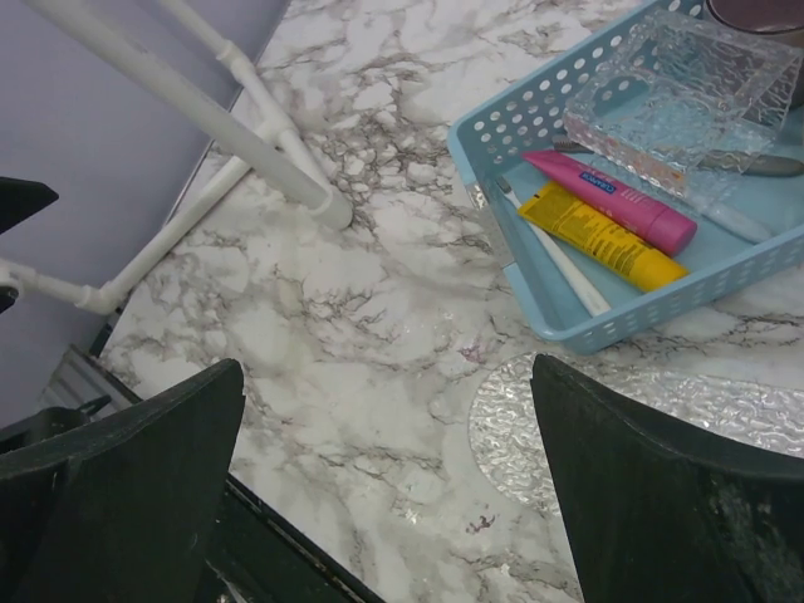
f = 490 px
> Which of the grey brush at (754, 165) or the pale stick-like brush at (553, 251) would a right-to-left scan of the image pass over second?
The pale stick-like brush
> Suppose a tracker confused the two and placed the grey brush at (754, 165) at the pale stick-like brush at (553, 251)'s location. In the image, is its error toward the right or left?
Left
